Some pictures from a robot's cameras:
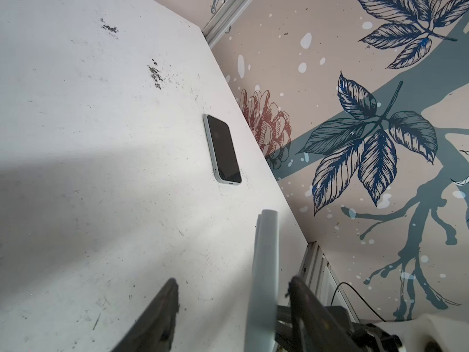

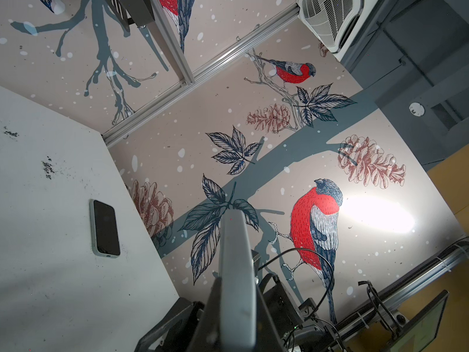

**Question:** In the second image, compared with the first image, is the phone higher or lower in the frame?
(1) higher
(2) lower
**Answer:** 2

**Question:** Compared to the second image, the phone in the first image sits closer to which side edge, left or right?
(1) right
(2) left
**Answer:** 1

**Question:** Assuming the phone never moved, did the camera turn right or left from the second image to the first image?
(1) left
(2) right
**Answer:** 1

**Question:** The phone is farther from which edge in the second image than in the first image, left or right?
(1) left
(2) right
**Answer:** 2

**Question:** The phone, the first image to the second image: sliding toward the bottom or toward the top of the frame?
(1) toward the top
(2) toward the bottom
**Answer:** 2

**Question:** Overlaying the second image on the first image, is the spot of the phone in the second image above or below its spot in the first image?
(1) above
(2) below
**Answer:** 2

